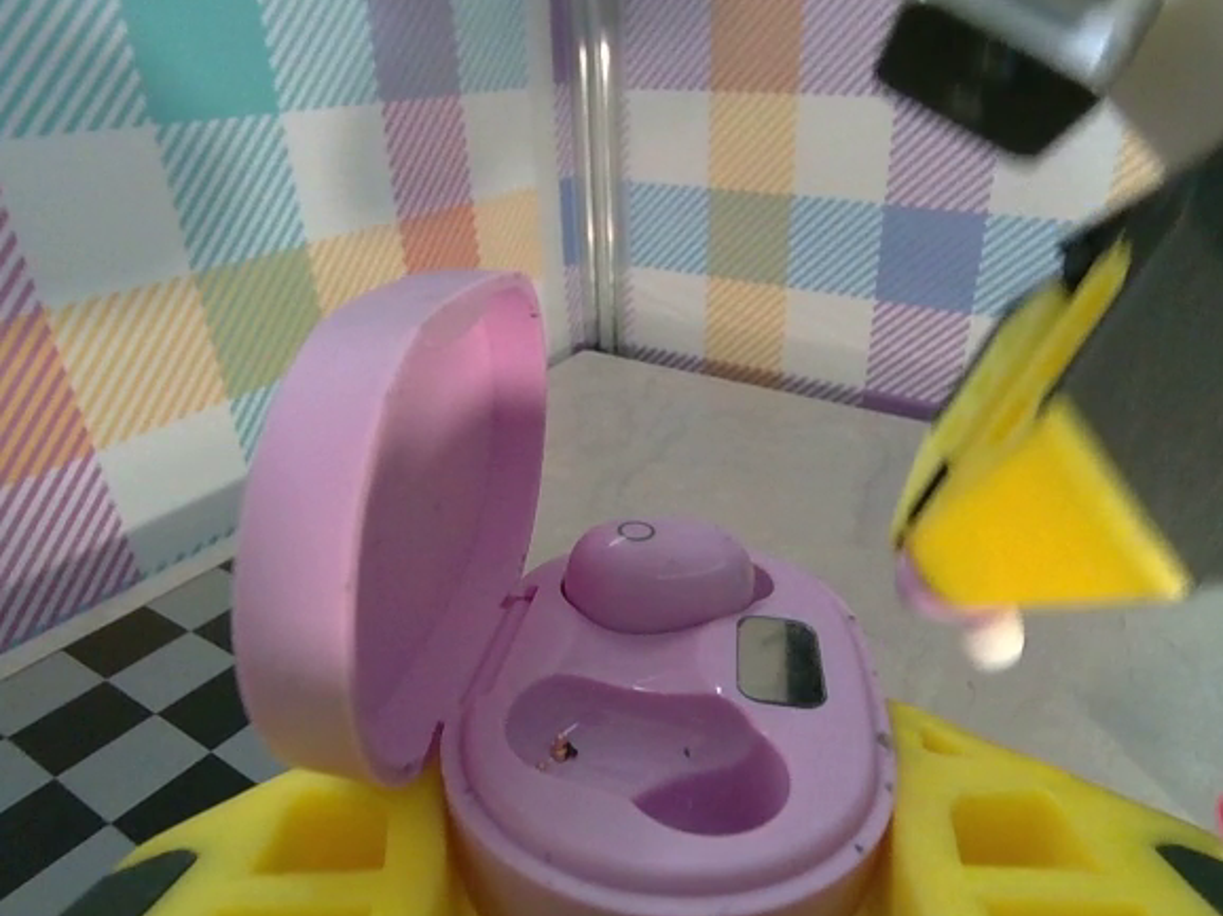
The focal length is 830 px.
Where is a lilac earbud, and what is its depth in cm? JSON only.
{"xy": [650, 576], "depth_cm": 8.8}
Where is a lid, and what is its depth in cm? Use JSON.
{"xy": [350, 635], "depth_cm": 5.2}
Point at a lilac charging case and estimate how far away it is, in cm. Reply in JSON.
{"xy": [650, 718], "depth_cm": 7.6}
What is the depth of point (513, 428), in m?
0.100
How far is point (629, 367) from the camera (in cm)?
82.9
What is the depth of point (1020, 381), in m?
0.149
